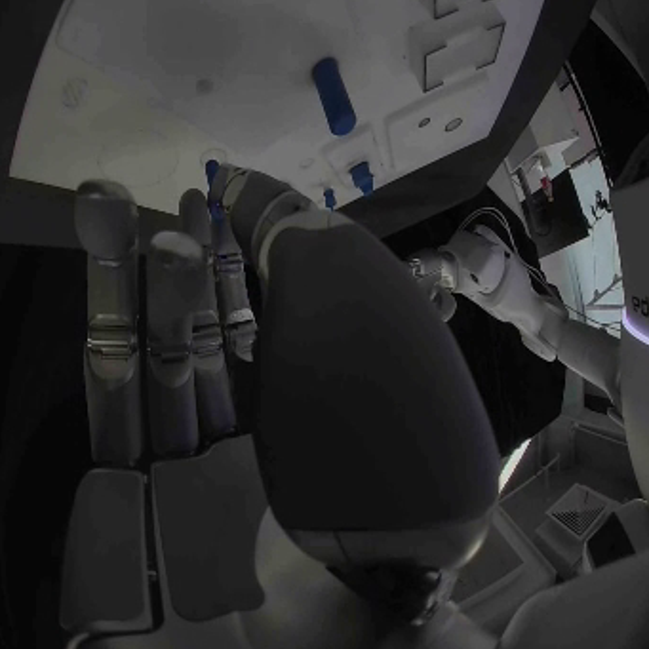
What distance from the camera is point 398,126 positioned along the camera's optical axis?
221 mm

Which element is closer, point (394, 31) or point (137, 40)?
point (137, 40)

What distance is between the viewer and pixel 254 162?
0.676 feet

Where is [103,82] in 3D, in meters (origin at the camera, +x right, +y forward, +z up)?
(-0.115, 0.076, 0.101)

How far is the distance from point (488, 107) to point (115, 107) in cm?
34.7

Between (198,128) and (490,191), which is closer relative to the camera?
(198,128)

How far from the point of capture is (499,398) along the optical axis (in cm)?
110.4

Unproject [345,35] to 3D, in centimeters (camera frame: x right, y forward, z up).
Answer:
(1.8, 10.7, 12.7)

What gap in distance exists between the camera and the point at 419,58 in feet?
0.422

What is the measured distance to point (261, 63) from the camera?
10.8cm

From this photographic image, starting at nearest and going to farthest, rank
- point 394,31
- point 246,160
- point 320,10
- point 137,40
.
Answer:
point 137,40 → point 320,10 → point 394,31 → point 246,160

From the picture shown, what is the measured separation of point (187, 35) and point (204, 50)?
0.012 meters

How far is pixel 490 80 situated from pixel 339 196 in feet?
0.727

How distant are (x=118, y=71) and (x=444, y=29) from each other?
190 millimetres

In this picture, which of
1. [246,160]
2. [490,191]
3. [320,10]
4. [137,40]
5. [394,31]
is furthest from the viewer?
[490,191]

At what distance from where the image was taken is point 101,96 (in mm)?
82

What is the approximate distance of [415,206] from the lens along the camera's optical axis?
51.1 cm

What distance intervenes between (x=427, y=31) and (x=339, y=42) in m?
0.061

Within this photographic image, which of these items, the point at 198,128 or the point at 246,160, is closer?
the point at 198,128

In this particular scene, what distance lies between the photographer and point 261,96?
0.130 meters

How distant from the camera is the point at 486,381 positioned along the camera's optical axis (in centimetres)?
110.6

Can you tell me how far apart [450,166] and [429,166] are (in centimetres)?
5.3

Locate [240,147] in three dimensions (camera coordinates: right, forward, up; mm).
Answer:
(-61, 168, 108)
